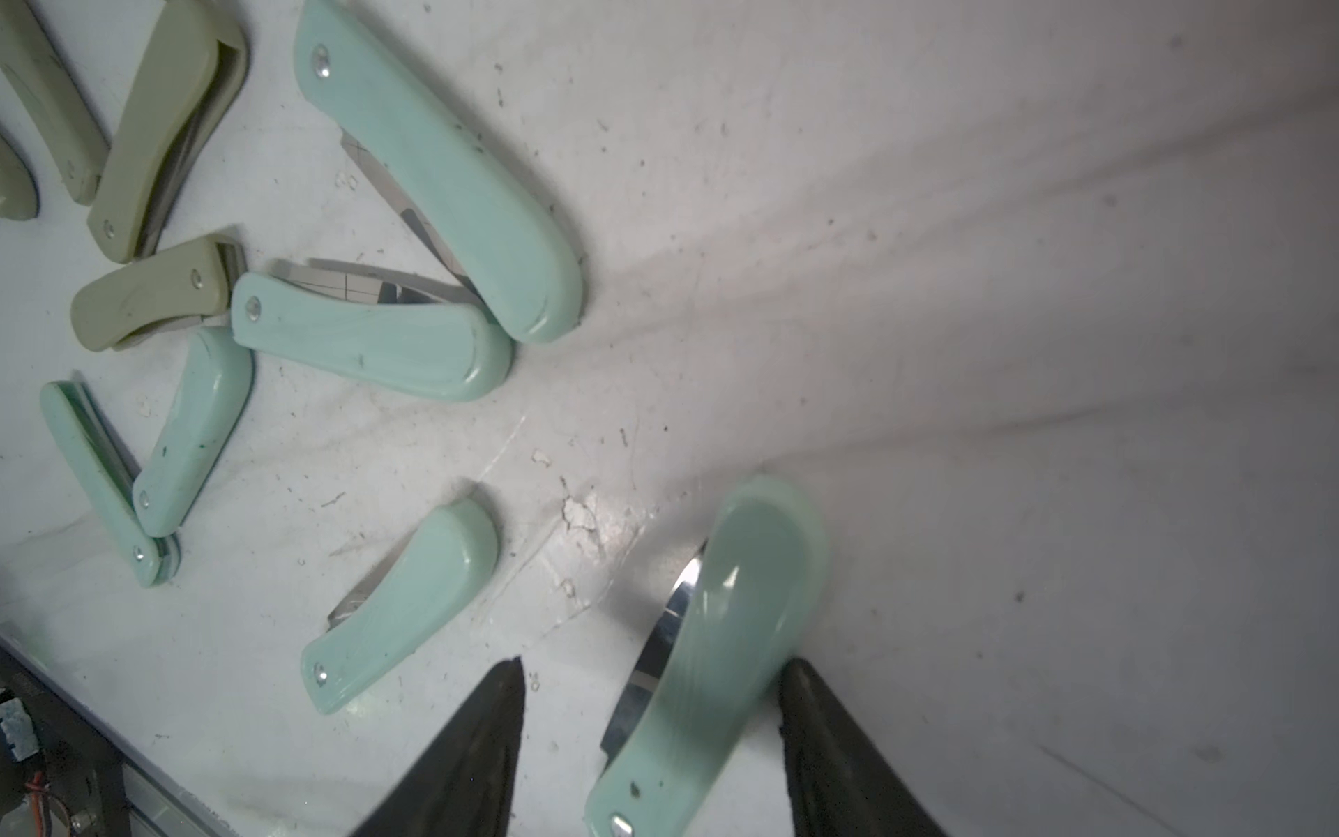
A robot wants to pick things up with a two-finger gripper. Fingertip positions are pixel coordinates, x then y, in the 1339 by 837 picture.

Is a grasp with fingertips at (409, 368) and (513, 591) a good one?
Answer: No

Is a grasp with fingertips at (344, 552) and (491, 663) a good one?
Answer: No

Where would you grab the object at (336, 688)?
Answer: [[369, 503], [455, 706]]

